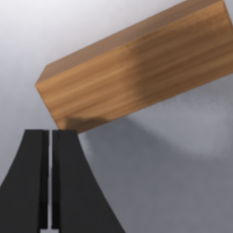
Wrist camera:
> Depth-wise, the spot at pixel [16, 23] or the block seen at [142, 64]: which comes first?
The block seen at [142, 64].
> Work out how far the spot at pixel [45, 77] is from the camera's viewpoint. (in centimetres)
16.9 centimetres.
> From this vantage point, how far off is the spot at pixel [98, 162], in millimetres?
224 millimetres.
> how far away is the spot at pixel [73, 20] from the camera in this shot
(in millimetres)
188 millimetres.
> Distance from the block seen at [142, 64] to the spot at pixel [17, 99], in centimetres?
8.4 centimetres.
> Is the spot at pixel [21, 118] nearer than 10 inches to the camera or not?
Yes.
